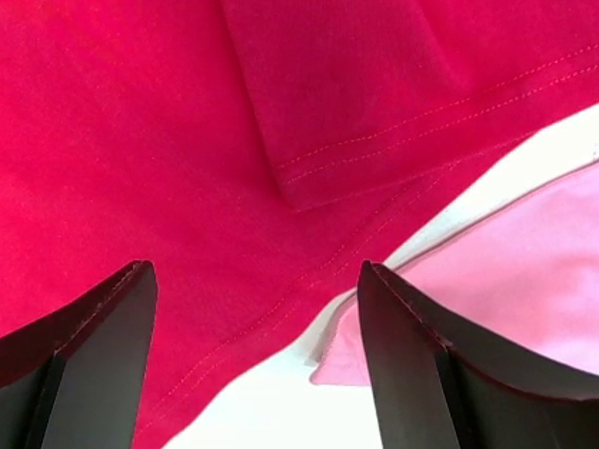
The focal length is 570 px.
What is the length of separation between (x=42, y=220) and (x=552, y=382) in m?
0.185

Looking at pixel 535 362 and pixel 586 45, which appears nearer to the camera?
pixel 535 362

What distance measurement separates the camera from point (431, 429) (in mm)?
89

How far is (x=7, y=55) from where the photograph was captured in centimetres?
16.7

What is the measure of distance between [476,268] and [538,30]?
109 millimetres

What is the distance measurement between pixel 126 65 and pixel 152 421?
0.179 meters

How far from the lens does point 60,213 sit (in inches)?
8.06

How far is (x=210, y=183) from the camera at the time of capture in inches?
8.44

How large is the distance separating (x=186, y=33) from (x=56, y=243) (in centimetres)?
9.5

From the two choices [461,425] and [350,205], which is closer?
[461,425]

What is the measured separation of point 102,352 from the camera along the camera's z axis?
10.0cm

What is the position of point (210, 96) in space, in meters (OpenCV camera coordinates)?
(-0.031, -0.045, 0.196)

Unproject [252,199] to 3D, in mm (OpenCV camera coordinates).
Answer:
(-19, -10, 223)

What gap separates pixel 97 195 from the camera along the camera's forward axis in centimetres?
20.4

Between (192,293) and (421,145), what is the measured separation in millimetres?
113

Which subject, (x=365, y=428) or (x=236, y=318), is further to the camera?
(x=365, y=428)

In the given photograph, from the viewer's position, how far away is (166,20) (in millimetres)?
177

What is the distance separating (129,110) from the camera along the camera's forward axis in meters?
0.189

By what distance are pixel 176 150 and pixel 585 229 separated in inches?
7.47

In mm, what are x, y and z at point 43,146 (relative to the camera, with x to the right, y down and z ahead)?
(-89, -27, 187)

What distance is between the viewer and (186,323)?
0.820 ft

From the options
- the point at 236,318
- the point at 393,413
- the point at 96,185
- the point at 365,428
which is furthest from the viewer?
the point at 365,428

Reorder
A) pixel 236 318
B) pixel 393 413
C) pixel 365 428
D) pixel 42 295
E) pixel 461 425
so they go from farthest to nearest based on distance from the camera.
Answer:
pixel 365 428
pixel 236 318
pixel 42 295
pixel 393 413
pixel 461 425
